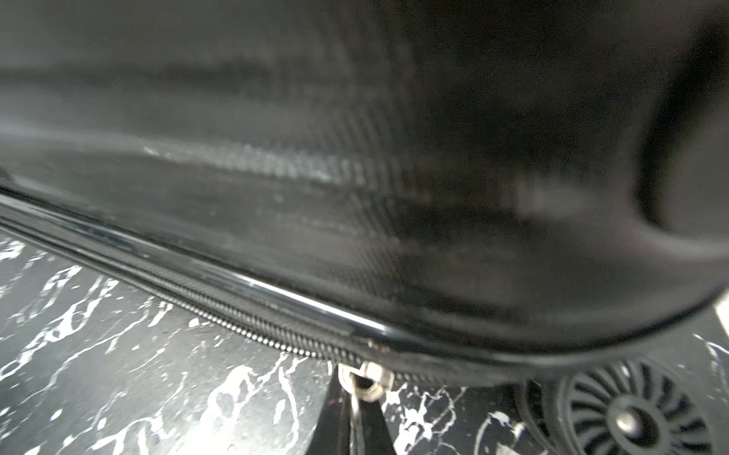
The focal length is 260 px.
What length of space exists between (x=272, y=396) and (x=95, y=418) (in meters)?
0.118

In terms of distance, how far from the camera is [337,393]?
7.6cm

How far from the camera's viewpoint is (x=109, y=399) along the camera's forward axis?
0.554ft

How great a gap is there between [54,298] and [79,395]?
0.097 meters

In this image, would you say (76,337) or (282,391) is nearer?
(282,391)

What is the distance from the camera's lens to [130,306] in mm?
204

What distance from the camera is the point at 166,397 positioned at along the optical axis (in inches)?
6.49

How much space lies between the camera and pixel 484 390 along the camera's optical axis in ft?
0.466

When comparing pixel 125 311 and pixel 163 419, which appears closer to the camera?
pixel 163 419

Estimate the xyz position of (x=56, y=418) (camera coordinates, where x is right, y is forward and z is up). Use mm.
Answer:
(-196, 167, -116)

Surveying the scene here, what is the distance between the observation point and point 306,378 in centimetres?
15.9

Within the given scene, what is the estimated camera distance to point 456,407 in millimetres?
140

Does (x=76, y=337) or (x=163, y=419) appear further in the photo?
(x=76, y=337)

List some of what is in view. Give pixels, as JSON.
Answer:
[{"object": "wheel", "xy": [631, 418]}, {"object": "zip teeth", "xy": [256, 331]}]

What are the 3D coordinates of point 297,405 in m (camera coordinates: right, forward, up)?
(-0.034, 0.152, -0.097)

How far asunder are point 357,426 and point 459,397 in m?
0.102

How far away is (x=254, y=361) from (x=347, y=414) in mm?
124

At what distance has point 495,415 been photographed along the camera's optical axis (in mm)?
136
